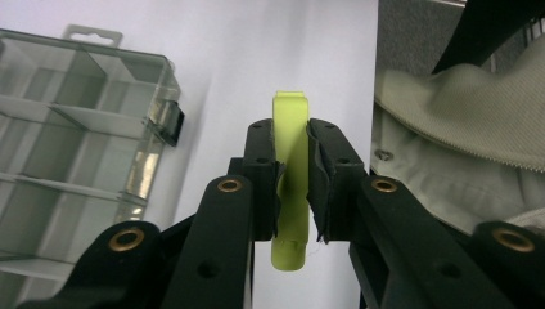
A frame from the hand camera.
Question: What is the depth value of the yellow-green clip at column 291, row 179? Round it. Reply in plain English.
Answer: The yellow-green clip at column 291, row 179 is at a depth of 10 centimeters.

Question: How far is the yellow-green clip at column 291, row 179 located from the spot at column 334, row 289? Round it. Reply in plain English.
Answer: The spot at column 334, row 289 lies at a distance from the yellow-green clip at column 291, row 179 of about 13 centimeters.

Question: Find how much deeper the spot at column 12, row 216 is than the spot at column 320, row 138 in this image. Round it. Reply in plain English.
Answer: With the spot at column 320, row 138 set to zero depth, the spot at column 12, row 216 sits at 7 centimeters.

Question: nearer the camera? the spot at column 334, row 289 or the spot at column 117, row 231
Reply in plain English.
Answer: Between the spot at column 117, row 231 and the spot at column 334, row 289, the nearer to the camera turns out to be the spot at column 117, row 231.

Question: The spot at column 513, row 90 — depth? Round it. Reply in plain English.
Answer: The depth of the spot at column 513, row 90 is 21 centimeters.

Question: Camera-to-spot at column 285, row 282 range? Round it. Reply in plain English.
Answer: Looking through the camera, the spot at column 285, row 282 is about 19 centimeters away.

